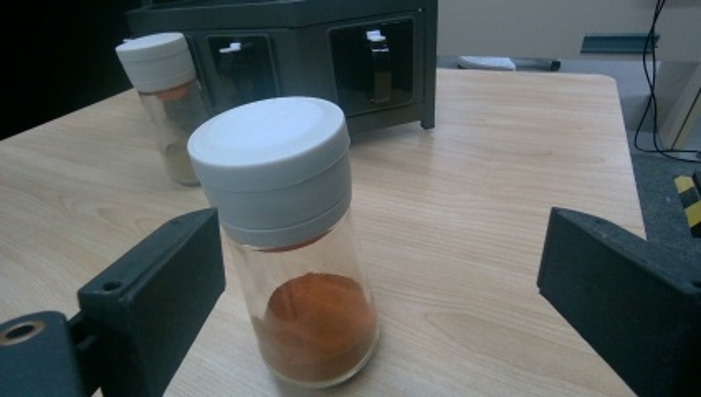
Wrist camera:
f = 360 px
> How far away does point (662, 110) sit from the point where this was shot?
approximately 1.37 m
> I'd like the distance from the camera to point (197, 275).
approximately 0.08 m
> Between point (147, 214) and point (286, 253), which is further from where the shot was taken?
point (147, 214)
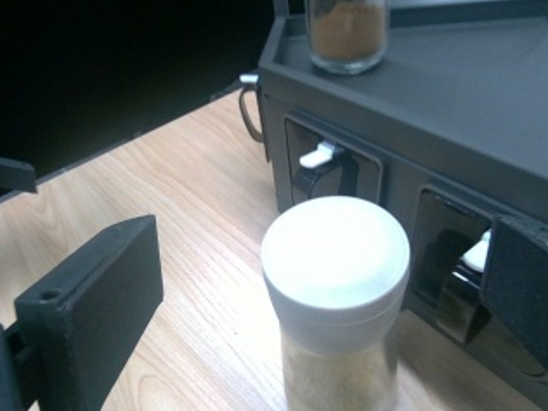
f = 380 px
> How far away does point (432, 358) sit from the point where this was shot?
approximately 0.23 m
> I'd like the distance from the camera to point (215, 295).
approximately 0.30 m
> Between point (340, 125) and point (70, 240), which is further from where the shot was taken?
point (70, 240)
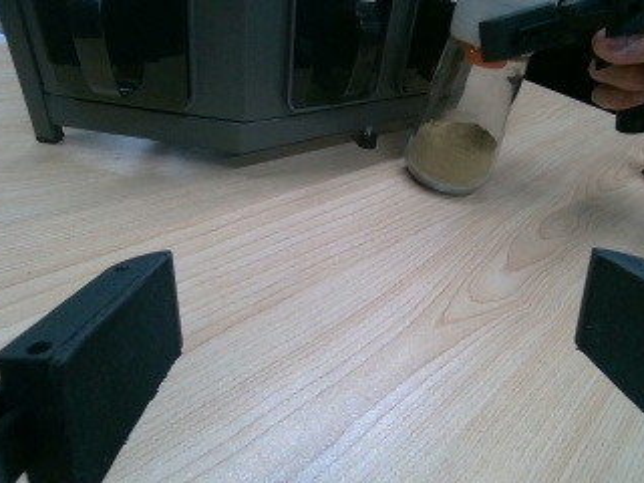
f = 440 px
> How far away does point (242, 316) sit from the point where this was shot?
approximately 0.21 m
> I'd like the distance from the camera to point (365, 371).
approximately 0.19 m
> Between point (176, 97) and point (234, 331), which is further from where the shot was taken?
point (176, 97)
